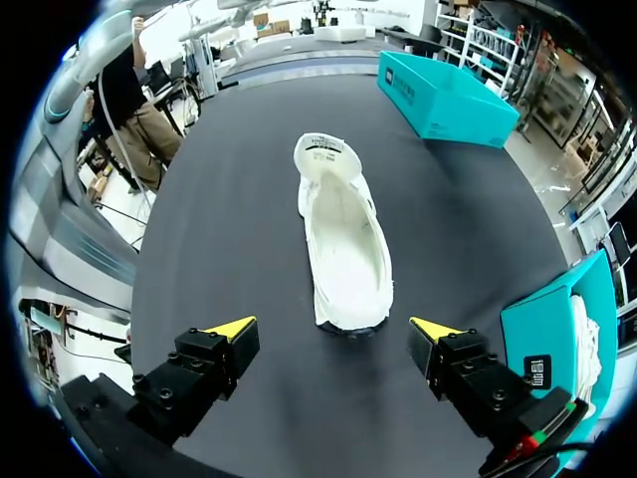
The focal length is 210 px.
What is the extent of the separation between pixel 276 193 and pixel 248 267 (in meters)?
0.137

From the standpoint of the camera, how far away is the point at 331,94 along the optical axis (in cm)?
52.6

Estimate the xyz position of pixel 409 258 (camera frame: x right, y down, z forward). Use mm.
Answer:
(109, 19, 290)

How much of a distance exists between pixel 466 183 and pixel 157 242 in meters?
0.639

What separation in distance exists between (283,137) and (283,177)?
0.135m

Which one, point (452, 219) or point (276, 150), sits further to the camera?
point (276, 150)

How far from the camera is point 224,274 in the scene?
0.933ft

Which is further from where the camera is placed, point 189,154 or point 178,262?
point 189,154

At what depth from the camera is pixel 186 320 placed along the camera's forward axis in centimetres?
25.1

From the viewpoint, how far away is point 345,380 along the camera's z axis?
221 mm

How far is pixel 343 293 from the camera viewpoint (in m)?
0.231

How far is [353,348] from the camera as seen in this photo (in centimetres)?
24.0

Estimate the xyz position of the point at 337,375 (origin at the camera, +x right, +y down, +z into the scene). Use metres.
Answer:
(0.005, 0.162, 0.224)

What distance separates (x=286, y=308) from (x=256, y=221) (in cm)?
14.9

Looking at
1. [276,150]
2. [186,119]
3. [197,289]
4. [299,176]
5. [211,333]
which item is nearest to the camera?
[211,333]

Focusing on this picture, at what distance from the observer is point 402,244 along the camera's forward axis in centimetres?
30.0

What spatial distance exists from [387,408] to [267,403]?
15.6 centimetres

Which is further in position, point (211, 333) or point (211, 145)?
point (211, 145)

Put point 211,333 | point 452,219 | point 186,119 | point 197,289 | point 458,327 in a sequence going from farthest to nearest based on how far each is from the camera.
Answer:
point 186,119
point 452,219
point 197,289
point 458,327
point 211,333

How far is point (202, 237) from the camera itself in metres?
0.313

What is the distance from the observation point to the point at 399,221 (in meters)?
0.317

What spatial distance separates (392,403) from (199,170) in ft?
1.874

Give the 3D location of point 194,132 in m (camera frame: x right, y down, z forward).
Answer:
(-0.441, -0.355, 0.483)
